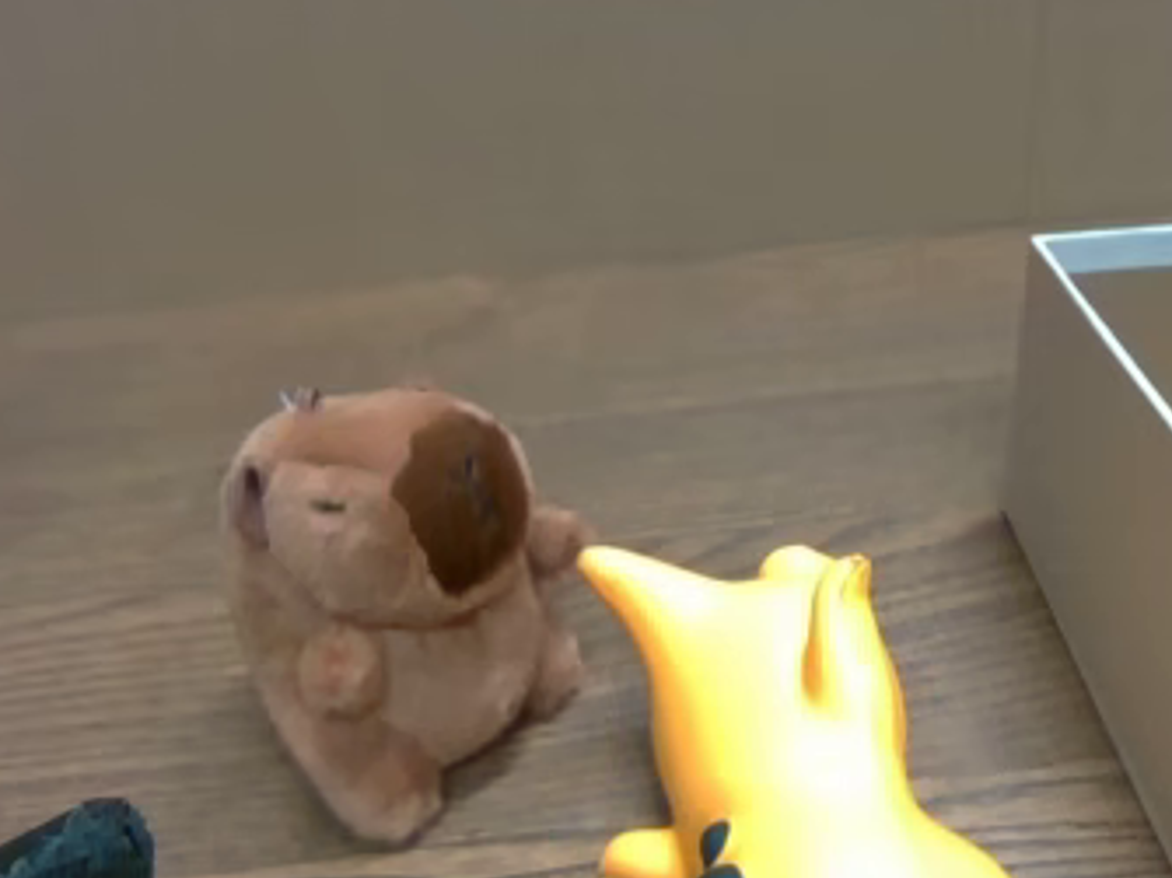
required jaw opening for the brown plush toy:
85 millimetres
sensor-to-brown plush toy distance:
258 millimetres
